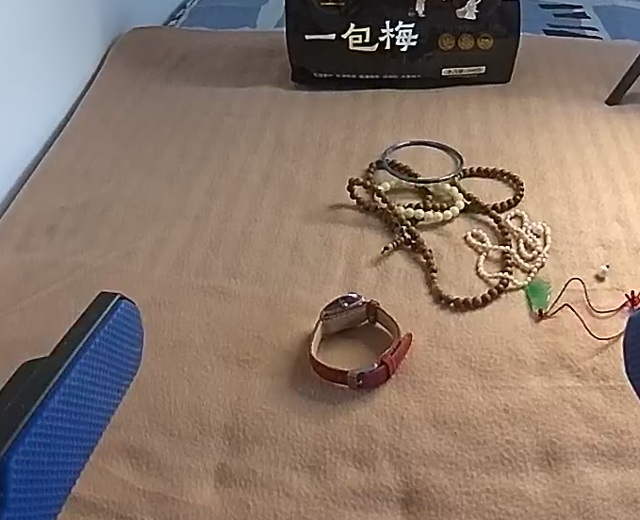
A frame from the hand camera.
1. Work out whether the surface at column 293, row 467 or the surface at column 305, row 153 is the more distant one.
The surface at column 305, row 153
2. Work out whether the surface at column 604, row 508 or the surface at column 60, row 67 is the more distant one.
The surface at column 60, row 67
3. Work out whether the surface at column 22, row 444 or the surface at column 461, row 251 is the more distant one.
The surface at column 461, row 251
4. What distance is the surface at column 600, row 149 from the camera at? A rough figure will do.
~485 mm
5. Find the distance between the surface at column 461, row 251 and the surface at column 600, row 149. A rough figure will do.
~191 mm
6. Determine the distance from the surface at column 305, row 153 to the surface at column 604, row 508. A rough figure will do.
~374 mm
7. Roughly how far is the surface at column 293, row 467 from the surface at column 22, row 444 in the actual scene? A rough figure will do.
~264 mm
